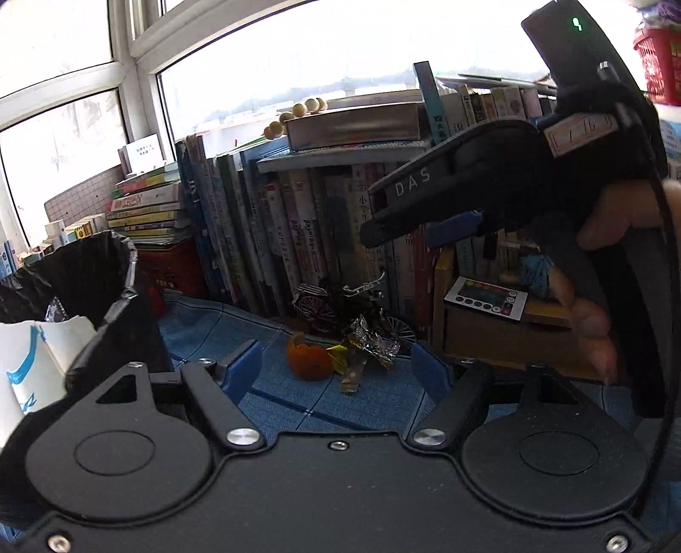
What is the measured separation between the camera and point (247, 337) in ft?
1.465

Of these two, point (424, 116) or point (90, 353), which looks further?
point (424, 116)

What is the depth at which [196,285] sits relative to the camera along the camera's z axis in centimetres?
49.0

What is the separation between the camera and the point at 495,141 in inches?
3.96

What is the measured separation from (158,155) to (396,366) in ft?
2.491

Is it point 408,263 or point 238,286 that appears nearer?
point 408,263

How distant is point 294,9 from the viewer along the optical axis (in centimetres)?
43.4

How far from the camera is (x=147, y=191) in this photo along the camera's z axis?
45.5 centimetres

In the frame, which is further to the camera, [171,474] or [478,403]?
[478,403]

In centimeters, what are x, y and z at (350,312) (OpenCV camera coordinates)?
(1.4, 5.5, 39.9)

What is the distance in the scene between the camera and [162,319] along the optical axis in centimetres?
51.0

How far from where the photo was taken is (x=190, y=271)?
475mm

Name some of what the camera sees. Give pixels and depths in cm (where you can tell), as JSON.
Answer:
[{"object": "yellow wrapper", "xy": [338, 353], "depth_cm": 36.8}, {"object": "remote", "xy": [485, 297], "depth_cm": 30.6}, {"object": "orange peel", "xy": [307, 360], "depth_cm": 36.0}, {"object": "black bag", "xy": [91, 263], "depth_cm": 24.1}, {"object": "small wire bicycle model", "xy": [340, 300]}]

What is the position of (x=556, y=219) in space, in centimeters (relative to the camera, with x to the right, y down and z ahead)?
(9.3, -2.1, 11.1)

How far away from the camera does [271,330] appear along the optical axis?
0.448 m

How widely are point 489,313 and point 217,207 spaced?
36.1 centimetres

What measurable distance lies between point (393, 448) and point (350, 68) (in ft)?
2.021

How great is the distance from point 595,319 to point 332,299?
1.048ft
